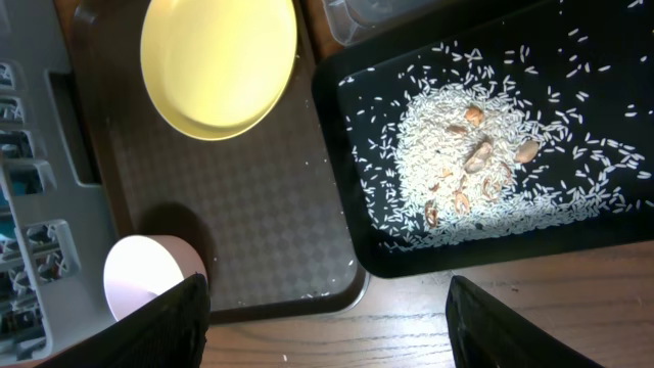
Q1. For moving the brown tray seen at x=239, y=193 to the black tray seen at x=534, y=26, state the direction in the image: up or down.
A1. up

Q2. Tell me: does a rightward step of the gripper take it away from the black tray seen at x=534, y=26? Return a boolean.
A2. false

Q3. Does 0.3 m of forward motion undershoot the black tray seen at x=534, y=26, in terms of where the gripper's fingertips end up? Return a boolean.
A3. false

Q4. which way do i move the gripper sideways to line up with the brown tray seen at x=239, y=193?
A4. left

